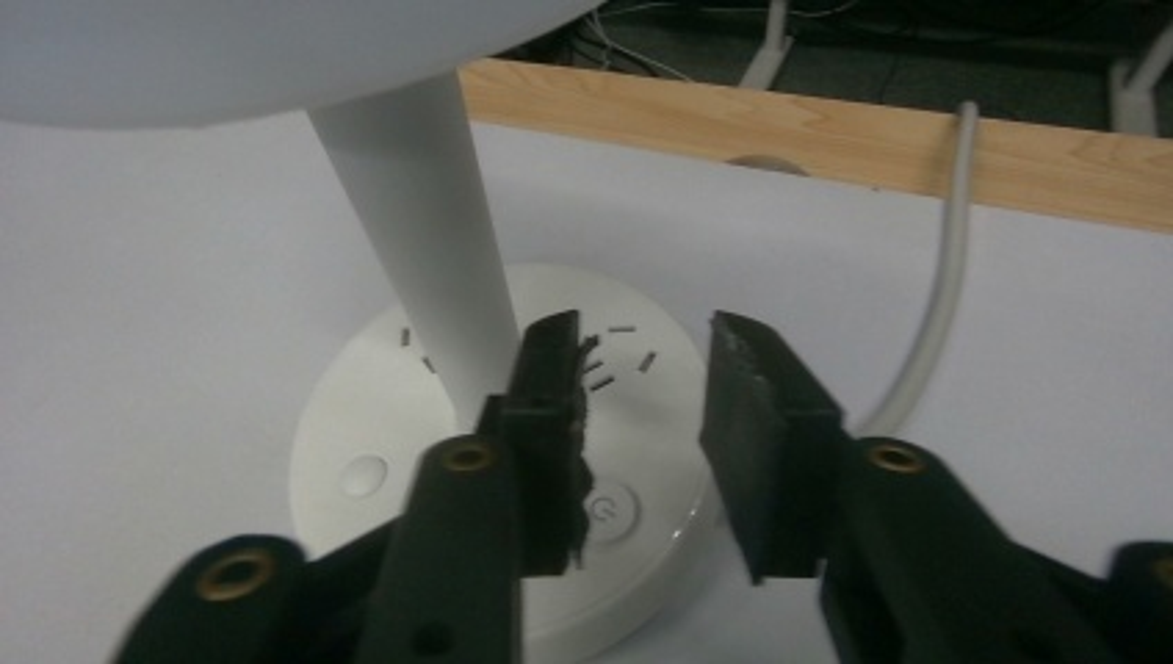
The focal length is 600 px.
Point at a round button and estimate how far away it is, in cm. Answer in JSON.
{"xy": [612, 504], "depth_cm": 14.2}
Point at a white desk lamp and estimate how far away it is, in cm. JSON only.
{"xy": [372, 51], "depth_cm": 5.4}
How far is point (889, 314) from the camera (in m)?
0.208
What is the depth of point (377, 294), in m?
0.236
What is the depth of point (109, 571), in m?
0.175
